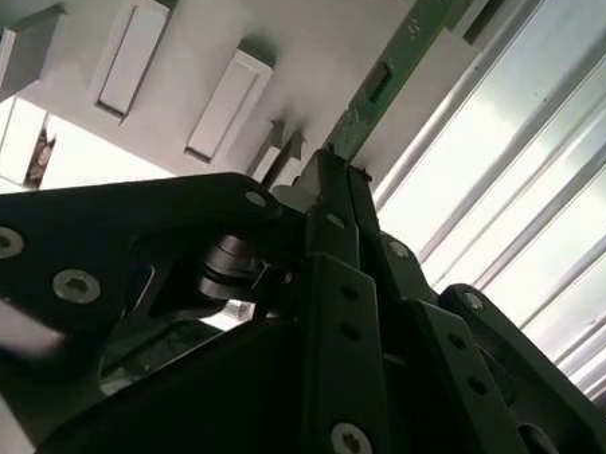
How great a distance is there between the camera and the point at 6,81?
200 millimetres

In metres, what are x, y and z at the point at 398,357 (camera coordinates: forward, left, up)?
(0.101, -0.018, -0.025)

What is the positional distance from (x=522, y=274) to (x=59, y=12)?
264 mm

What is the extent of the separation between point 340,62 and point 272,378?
0.580ft

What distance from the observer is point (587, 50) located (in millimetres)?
231

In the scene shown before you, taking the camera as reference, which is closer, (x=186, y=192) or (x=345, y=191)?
(x=186, y=192)

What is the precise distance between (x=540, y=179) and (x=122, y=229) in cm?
23.2

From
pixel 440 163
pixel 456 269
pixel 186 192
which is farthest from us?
pixel 456 269

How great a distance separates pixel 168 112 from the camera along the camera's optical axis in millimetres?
242

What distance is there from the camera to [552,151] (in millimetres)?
257

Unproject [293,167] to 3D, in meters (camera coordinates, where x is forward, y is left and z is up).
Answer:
(0.238, 0.004, 0.027)

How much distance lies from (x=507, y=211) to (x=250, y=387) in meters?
0.232

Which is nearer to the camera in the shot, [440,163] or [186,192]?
[186,192]

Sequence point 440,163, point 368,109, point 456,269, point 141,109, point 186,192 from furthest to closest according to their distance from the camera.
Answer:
1. point 456,269
2. point 440,163
3. point 141,109
4. point 368,109
5. point 186,192

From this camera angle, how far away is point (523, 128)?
25.1cm

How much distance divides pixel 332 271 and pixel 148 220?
0.034 m

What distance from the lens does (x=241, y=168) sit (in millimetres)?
254

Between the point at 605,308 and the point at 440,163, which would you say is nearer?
the point at 440,163

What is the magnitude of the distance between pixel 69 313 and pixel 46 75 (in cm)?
20.1

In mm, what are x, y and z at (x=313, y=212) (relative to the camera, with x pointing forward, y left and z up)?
(128, -3, 3)

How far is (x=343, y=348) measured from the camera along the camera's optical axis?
0.266 ft

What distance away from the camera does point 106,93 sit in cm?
22.9

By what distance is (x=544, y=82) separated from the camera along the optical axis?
0.784 feet
